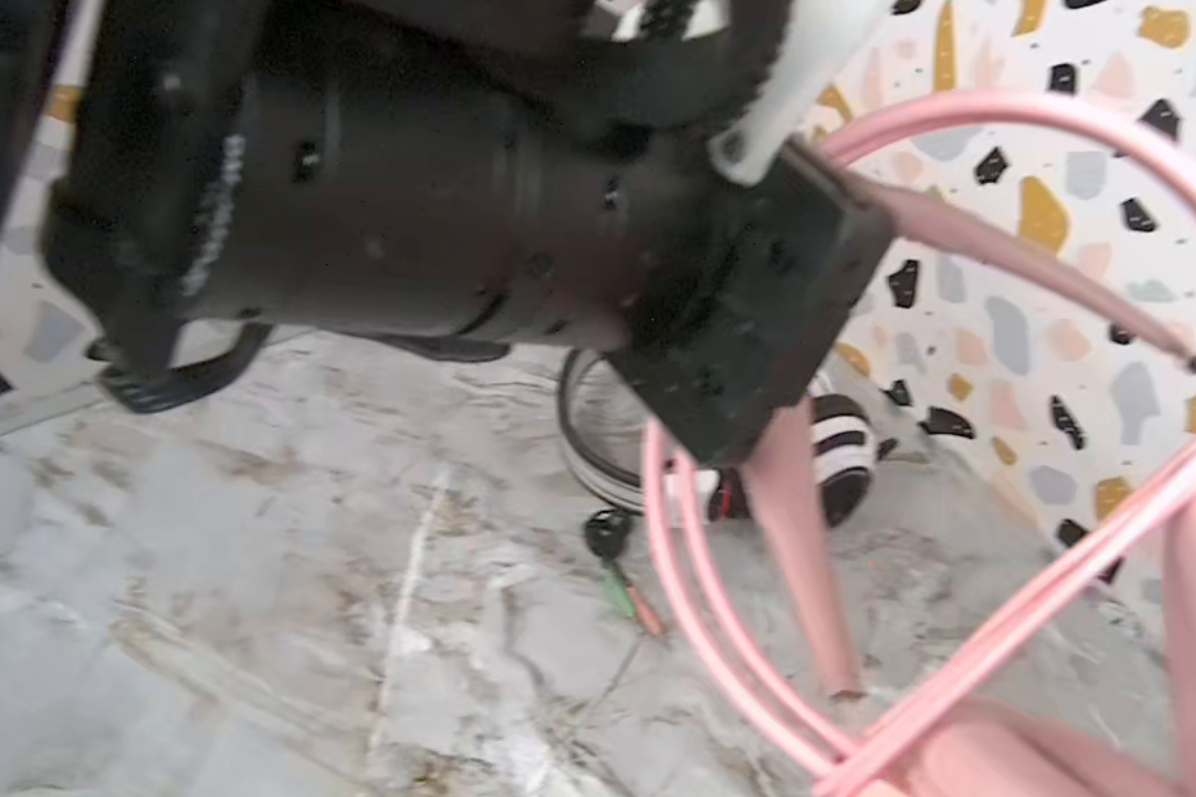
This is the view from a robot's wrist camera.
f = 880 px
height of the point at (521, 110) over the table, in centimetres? 39.6 centimetres.
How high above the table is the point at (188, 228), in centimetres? 38.9 centimetres.
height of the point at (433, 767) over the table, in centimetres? 0.0 centimetres.
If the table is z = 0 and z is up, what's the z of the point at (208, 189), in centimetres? 39.5 centimetres.
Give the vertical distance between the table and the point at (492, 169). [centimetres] 39.1 centimetres.
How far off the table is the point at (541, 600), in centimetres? 0.0 centimetres.
